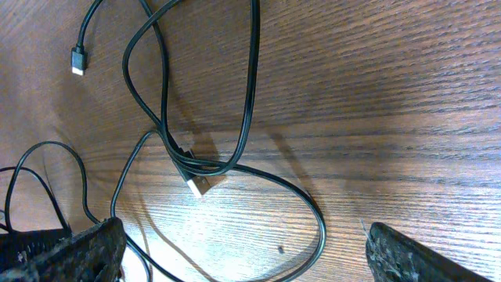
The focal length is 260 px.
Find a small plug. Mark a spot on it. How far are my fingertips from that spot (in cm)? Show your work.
Where the fingertips would meet: pixel (247, 233), depth ≈ 9.5 cm
Small plug: pixel (79, 54), depth ≈ 19.9 cm
Forward = object depth - fingertip depth = 19.9 - 9.5 = 10.4 cm
Right of the fingertips ≈ -13.3 cm
Down from the fingertips ≈ -10.2 cm
Total distance = √(forward² + right² + down²) = √(10.4² + (-13.3)² + (-10.2)²) = 19.7 cm
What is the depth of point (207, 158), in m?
0.162
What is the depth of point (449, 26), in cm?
8.8
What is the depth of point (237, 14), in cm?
12.9
